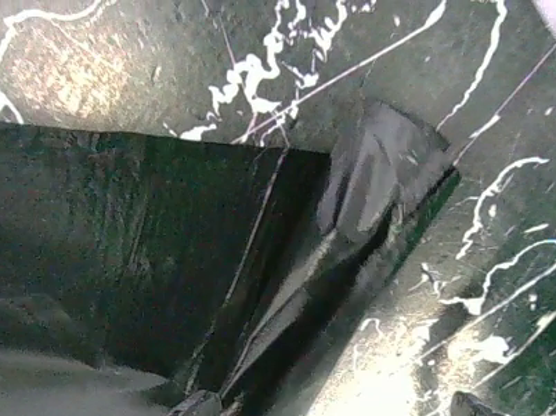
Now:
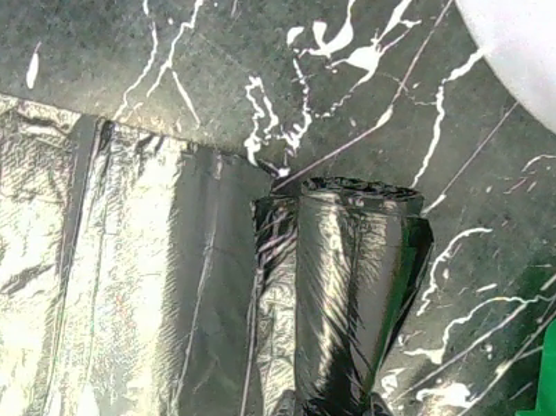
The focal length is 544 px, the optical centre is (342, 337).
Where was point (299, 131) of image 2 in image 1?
[331, 29]
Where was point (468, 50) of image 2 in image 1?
out of view
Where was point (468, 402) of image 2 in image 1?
[505, 358]
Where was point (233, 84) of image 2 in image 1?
out of view
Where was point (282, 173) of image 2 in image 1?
[309, 81]
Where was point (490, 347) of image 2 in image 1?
[534, 296]
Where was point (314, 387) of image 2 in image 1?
moved
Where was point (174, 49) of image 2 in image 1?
out of view
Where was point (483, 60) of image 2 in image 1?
out of view
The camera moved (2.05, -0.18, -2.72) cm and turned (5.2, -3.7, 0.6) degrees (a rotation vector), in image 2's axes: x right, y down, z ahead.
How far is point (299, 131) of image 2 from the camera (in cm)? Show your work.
Same point in image 1: (331, 29)
Lens distortion: small
Without the rotation = (331, 29) rotated by (-5.2, 3.7, -0.6) degrees = (363, 91)
Disparity in x = 363 − 299 = 64 px
Pixels from centre = 363 − 342 = 21 px
Depth = (focal length × move right − pixels from centre × move ahead) / disparity = (544 × 2.05 − 21 × (-2.72)) / 64 = (1115.2 − (-57.12)) / 64 = 1172.32 / 64 = 18.3 cm
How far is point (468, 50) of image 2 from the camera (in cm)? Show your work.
Same point in image 1: out of view, so can't triangulate
Estimated depth ≈ 17.8 cm
